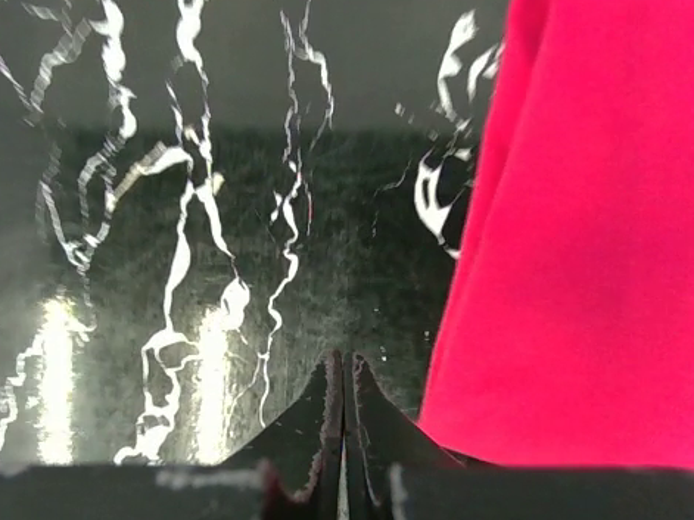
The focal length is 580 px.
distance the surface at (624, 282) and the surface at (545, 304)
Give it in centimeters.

My estimate is 2.6 cm.

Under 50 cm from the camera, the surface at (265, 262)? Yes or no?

yes

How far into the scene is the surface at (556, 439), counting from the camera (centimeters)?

19.5 cm, roughly.

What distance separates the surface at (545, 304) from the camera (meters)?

Approximately 0.197 m.

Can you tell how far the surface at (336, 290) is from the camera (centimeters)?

It's about 22.5 cm away.

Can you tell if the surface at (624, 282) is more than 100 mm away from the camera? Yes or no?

yes

